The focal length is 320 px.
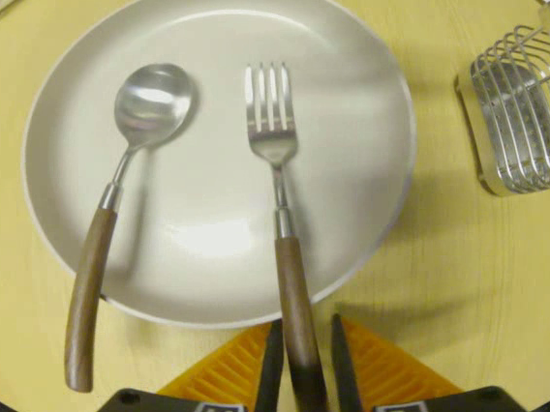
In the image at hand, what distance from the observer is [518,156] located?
0.140 metres

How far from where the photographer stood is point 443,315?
15.8 cm

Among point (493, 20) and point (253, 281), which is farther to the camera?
point (493, 20)

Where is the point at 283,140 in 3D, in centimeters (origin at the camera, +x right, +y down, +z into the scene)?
(0.4, -4.0, 16.5)

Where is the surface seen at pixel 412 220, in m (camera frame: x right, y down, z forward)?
(0.077, 0.010, 0.168)

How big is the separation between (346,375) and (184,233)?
0.111m

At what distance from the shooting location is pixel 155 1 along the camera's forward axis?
0.503ft

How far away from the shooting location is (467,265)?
16.3cm

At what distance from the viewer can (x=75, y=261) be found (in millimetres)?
135

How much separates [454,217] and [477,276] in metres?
0.046

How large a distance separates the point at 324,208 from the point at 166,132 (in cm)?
9.8

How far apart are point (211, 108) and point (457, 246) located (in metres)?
0.172

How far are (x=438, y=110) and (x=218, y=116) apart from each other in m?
0.139

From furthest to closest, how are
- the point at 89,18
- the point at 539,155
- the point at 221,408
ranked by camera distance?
1. the point at 89,18
2. the point at 539,155
3. the point at 221,408

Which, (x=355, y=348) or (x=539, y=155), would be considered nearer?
(x=355, y=348)

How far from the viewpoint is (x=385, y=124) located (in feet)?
0.516

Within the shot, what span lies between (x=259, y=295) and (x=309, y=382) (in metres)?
0.051

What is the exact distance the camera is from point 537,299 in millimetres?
158

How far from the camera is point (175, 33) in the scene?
0.174 metres

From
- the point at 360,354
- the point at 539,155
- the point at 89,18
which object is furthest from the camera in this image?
the point at 89,18

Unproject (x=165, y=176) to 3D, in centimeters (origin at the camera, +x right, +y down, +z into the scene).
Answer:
(-6.0, -1.8, 16.6)

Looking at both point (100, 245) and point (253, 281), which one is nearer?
point (100, 245)

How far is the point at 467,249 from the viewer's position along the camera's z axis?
16.5 centimetres
